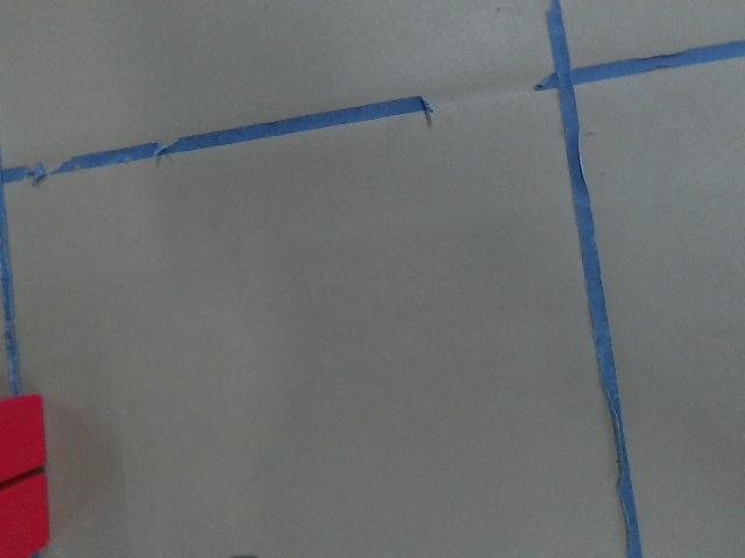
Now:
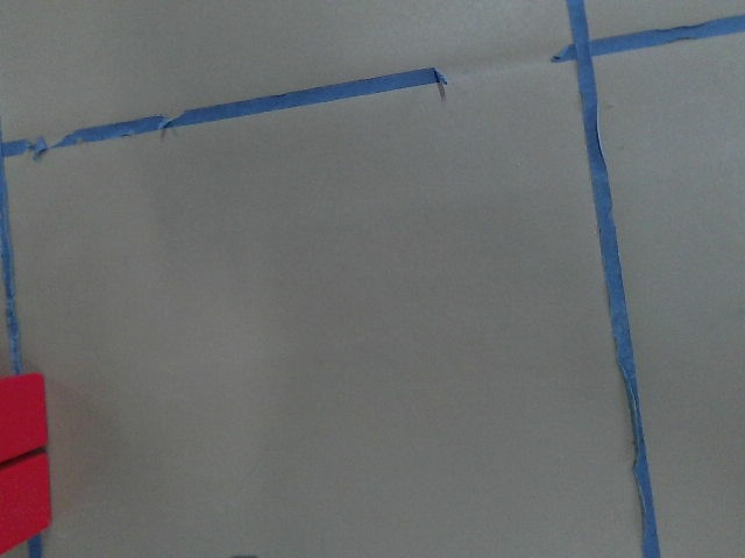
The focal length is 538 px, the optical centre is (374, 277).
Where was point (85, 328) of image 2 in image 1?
[83, 350]
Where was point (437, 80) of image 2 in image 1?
[423, 108]
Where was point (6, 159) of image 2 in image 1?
[6, 185]
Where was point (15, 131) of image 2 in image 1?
[15, 158]
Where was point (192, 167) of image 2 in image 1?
[187, 193]
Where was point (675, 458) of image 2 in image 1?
[658, 476]
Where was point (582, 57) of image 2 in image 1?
[564, 85]
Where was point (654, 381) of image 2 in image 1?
[637, 401]
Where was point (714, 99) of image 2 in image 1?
[692, 126]
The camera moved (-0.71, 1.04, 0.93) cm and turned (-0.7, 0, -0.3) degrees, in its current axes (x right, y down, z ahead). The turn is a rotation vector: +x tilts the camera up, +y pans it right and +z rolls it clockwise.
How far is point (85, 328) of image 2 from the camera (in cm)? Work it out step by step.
Match in image 1: (83, 350)
Lens distortion: small
With the camera's turn undone = (83, 350) rotated by (0.7, 0, 0.3) degrees = (83, 342)
Disparity in y = 342 - 328 = 14 px
Pixels from centre = 342 - 277 = 65 px
Depth = (focal length * move down - pixels from centre * move ahead) / disparity = (538 * 1.04 - 65 * 0.93) / 14 = (559.52 - 60.45) / 14 = 499.07 / 14 = 35.6 cm
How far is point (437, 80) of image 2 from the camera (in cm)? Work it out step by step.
Match in image 1: (423, 108)
Lens distortion: small
With the camera's turn undone = (423, 108) rotated by (0.7, 0, 0.3) degrees = (424, 101)
Disparity in y = 101 - 80 = 21 px
Pixels from centre = 101 - 277 = -176 px
Depth = (focal length * move down - pixels from centre * move ahead) / disparity = (538 * 1.04 - (-176) * 0.93) / 21 = (559.52 - (-163.68)) / 21 = 723.2 / 21 = 34.4 cm
